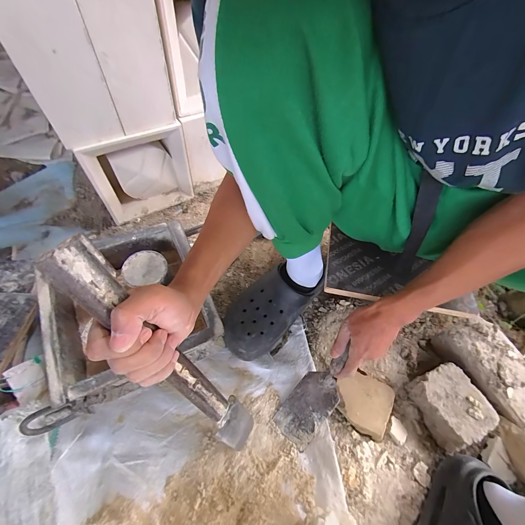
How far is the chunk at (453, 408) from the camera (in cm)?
44.4
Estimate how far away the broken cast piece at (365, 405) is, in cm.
46.0
